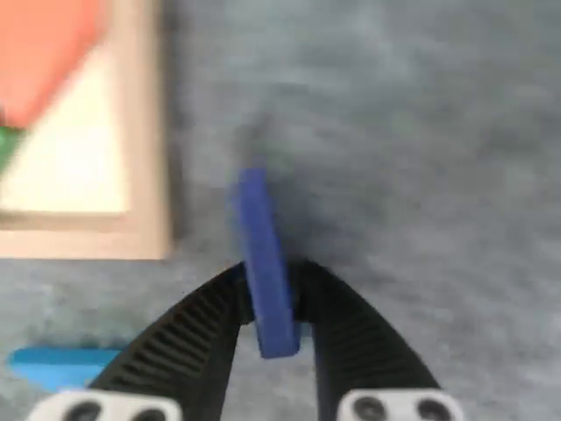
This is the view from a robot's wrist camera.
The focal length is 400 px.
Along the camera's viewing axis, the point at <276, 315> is 104 millimetres out.
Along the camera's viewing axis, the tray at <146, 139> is 102 millimetres out.
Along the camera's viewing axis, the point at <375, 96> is 100 millimetres out.
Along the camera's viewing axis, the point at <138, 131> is 101 millimetres out.
